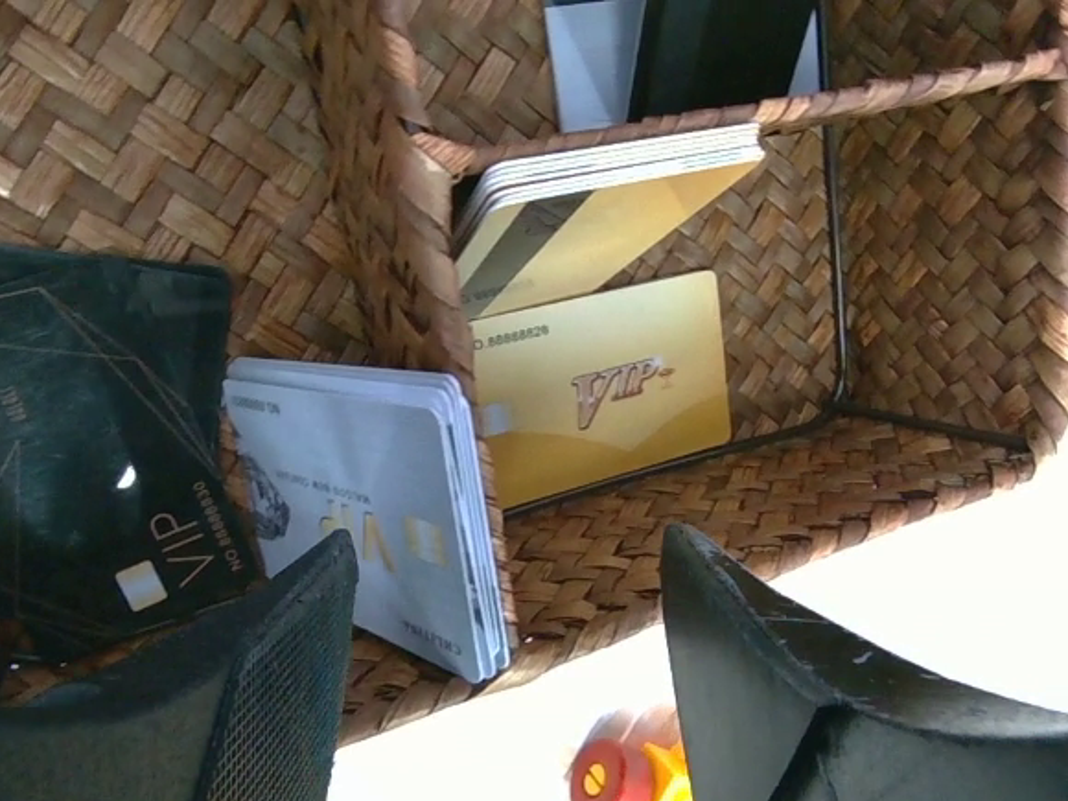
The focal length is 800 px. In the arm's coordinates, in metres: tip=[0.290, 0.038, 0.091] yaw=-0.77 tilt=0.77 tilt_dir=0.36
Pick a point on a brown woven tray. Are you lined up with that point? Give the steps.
Brown woven tray: pixel (69, 124)
Where the gripper would land if it went straight down: (511, 543)
Offset right in the picture ~ -0.075 m
Offset up in the picture ~ 0.083 m
Picture right, in the arm's axes = (cos(yaw), sin(yaw)) = (cos(-0.77), sin(-0.77)) = (0.718, -0.696)
Picture up, in the arm's axes = (-sin(yaw), cos(yaw)) = (0.696, 0.718)
Move = offset right * picture right + offset up * picture up = -0.075 * (0.718, -0.696) + 0.083 * (0.696, 0.718) = (0.004, 0.112) m
Target = tip + move = (0.290, 0.038) + (0.004, 0.112) = (0.294, 0.150) m
Distance to move = sqrt(0.004**2 + 0.112**2) = 0.112 m
Lined up (within 0.02 m)? 0.112 >= 0.02, so no
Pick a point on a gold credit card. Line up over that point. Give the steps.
Gold credit card: pixel (601, 378)
Where the gripper would land if it went straight down: (511, 543)
Offset right in the picture ~ 0.060 m
Offset up in the picture ~ 0.020 m
Picture right, in the arm's axes = (cos(yaw), sin(yaw)) = (cos(-0.77), sin(-0.77)) = (0.718, -0.696)
Picture up, in the arm's axes = (-sin(yaw), cos(yaw)) = (0.696, 0.718)
Move = offset right * picture right + offset up * picture up = 0.060 * (0.718, -0.696) + 0.020 * (0.696, 0.718) = (0.057, -0.027) m
Target = tip + move = (0.290, 0.038) + (0.057, -0.027) = (0.347, 0.011) m
Distance to move = sqrt(0.057**2 + (-0.027)**2) = 0.063 m
Lined up already (within 0.02 m)? 0.063 >= 0.02, so no
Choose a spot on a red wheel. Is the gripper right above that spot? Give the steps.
Red wheel: pixel (612, 768)
Where the gripper would land if it went straight down: (511, 543)
Offset right in the picture ~ 0.061 m
Offset up in the picture ~ -0.102 m
Picture right, in the arm's axes = (cos(yaw), sin(yaw)) = (cos(-0.77), sin(-0.77)) = (0.718, -0.696)
Picture up, in the arm's axes = (-sin(yaw), cos(yaw)) = (0.696, 0.718)
Move = offset right * picture right + offset up * picture up = 0.061 * (0.718, -0.696) + (-0.102) * (0.696, 0.718) = (-0.027, -0.116) m
Target = tip + move = (0.290, 0.038) + (-0.027, -0.116) = (0.263, -0.078) m
Distance to move = sqrt((-0.027)**2 + (-0.116)**2) = 0.119 m
Lined up (within 0.02 m)? 0.119 >= 0.02, so no
